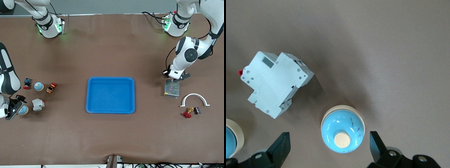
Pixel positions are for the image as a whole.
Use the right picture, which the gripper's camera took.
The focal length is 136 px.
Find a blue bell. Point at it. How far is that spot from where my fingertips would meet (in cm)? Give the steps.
Where the fingertips would meet: at (329, 133), depth ≈ 16.4 cm
Blue bell: at (342, 133), depth ≈ 16.3 cm
Ahead = object depth − fingertip depth = 16.3 − 16.4 = -0.1 cm
Right of the fingertips ≈ 1.6 cm
Down from the fingertips ≈ -0.1 cm
Straight-line distance = √(ahead² + right² + down²) = √((-0.1)² + 1.6² + (-0.1)²) = 1.6 cm
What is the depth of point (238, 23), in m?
0.192
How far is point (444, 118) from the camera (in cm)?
19.6
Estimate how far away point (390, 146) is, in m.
0.206
